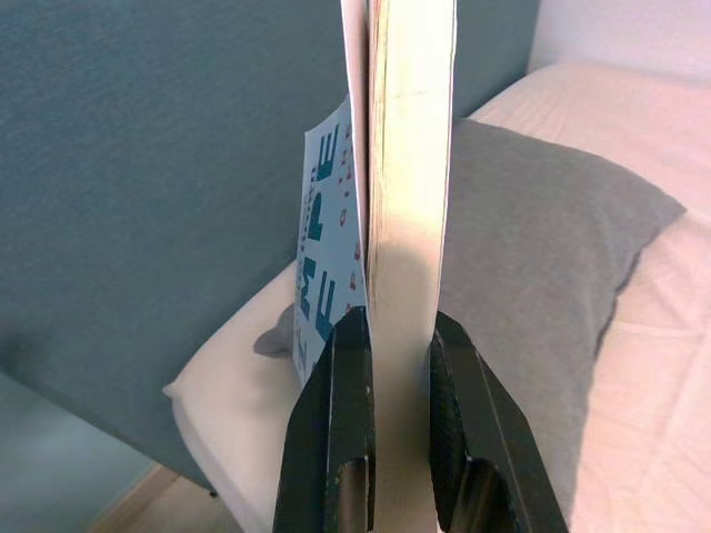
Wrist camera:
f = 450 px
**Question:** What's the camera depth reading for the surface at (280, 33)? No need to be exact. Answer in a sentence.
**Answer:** Its depth is about 411 millimetres.

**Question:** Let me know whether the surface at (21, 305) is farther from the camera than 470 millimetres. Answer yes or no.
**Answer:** No

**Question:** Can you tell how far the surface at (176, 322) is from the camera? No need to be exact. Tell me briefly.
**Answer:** Roughly 482 millimetres.

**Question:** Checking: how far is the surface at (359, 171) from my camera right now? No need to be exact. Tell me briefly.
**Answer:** Approximately 84 millimetres.

